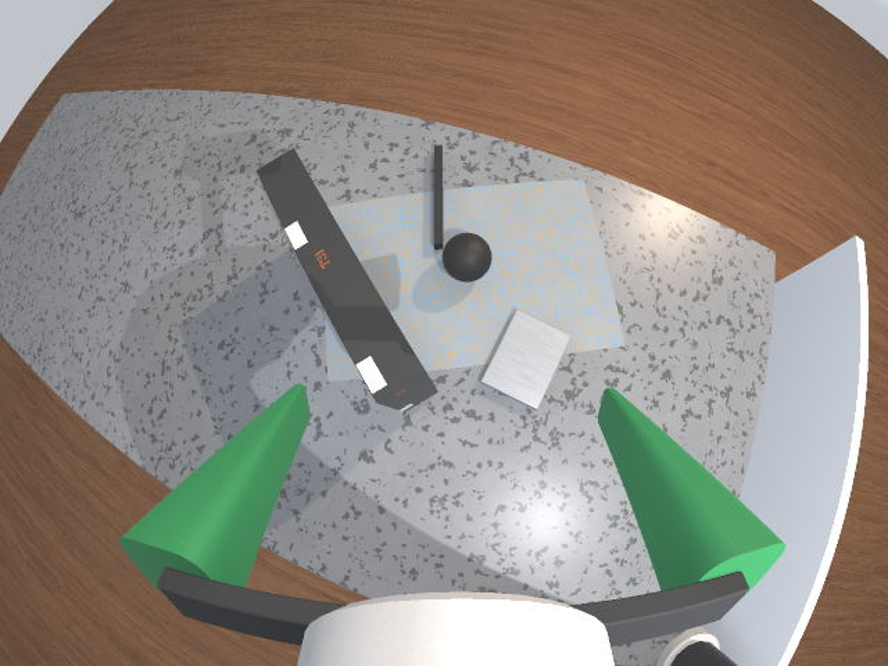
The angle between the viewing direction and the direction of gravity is 14°.
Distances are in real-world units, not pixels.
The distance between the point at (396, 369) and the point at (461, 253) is 180 millimetres.
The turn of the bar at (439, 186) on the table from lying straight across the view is 90°.
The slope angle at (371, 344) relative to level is 0°.
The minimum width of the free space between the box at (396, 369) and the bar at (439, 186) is 86 millimetres.
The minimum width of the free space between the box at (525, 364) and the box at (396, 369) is 48 millimetres.
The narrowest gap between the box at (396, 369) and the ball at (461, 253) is 79 millimetres.
